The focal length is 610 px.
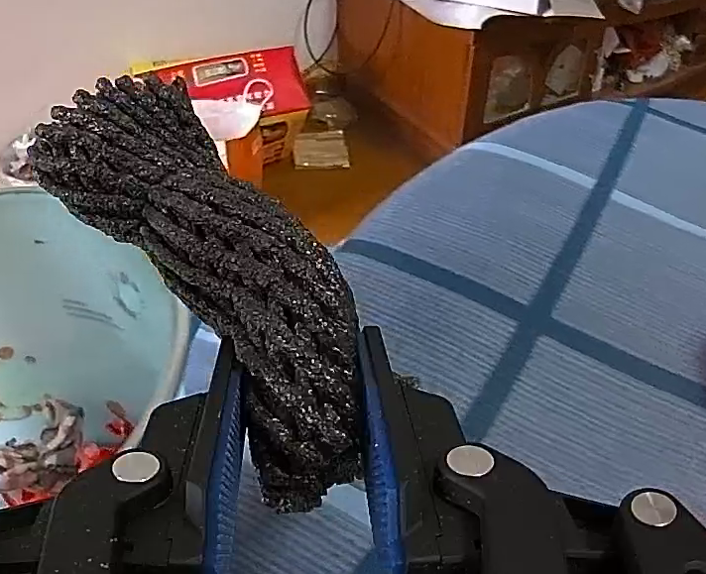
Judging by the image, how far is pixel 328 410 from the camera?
10.7cm

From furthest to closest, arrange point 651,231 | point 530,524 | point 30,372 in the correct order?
point 30,372
point 651,231
point 530,524

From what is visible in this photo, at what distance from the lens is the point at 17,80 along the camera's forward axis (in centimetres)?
110.5

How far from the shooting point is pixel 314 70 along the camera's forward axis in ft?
4.840

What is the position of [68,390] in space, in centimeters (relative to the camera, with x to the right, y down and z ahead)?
(-19.8, 7.8, 39.8)

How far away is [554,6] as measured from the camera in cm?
103.0

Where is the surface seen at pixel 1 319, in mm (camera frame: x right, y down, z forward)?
(-223, 27, 348)

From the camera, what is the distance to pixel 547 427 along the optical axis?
0.206 metres

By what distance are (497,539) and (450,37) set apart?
3.809ft

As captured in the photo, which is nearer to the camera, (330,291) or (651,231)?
(330,291)

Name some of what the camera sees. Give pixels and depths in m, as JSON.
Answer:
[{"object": "blue checked worktop", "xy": [549, 262], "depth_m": 0.262}]

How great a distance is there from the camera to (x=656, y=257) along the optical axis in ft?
0.882

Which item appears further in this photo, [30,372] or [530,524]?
[30,372]

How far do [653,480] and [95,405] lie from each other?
0.359 m

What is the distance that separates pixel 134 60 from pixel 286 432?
4.324ft

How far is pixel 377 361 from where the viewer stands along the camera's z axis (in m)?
0.107

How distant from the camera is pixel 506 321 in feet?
0.780

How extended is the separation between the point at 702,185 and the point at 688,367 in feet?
0.448
